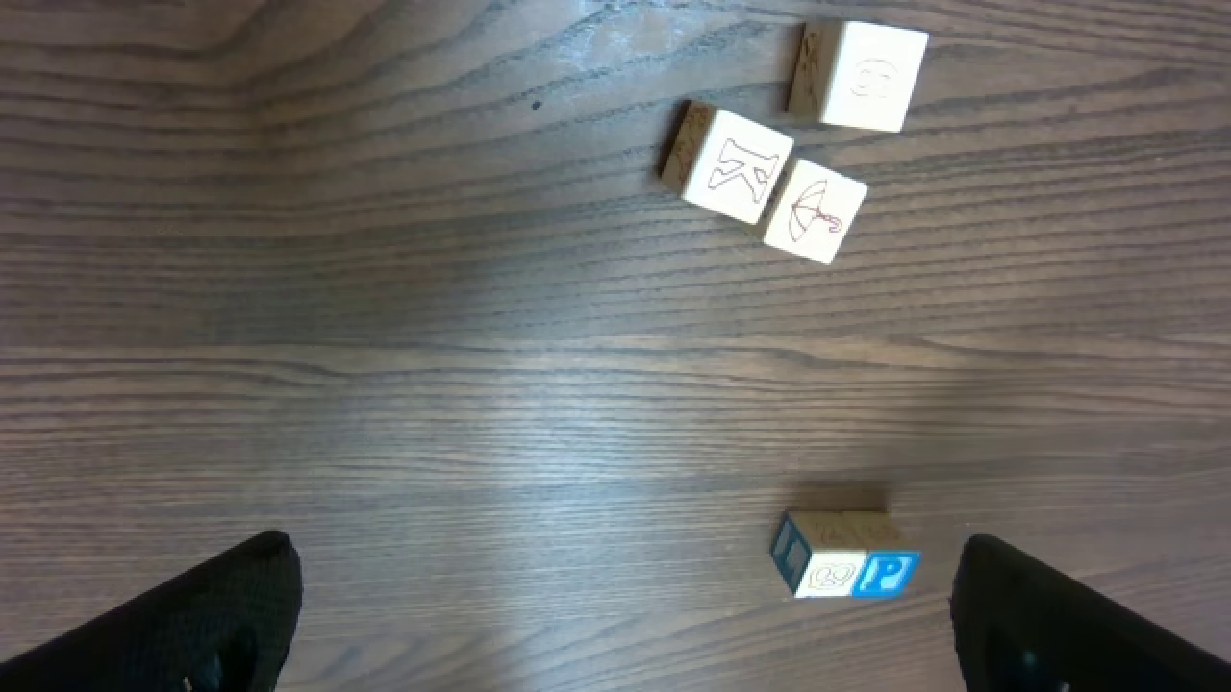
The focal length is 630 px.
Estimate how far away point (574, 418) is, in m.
0.267
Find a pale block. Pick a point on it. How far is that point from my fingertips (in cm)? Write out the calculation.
Where the fingertips would meet: pixel (612, 568), depth ≈ 9.5 cm
Pale block: pixel (728, 152), depth ≈ 19.8 cm
Forward = object depth − fingertip depth = 19.8 − 9.5 = 10.3 cm
Right of the fingertips ≈ 3.6 cm
Down from the fingertips ≈ -9.6 cm
Total distance = √(forward² + right² + down²) = √(10.3² + 3.6² + (-9.6)²) = 14.5 cm
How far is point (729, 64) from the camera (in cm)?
21.6
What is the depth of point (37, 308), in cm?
20.6
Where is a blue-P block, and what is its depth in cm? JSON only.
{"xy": [881, 583], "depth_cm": 30.9}
